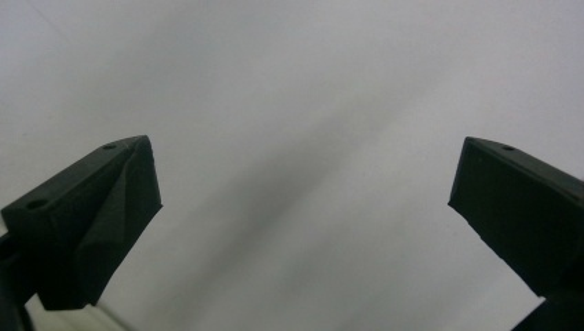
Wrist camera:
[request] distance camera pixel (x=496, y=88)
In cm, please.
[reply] Approx. 16.0 cm.
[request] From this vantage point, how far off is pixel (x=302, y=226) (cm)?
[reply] Approx. 15.6 cm.
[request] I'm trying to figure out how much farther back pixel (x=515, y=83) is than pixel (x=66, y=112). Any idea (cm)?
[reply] Approx. 2.2 cm.
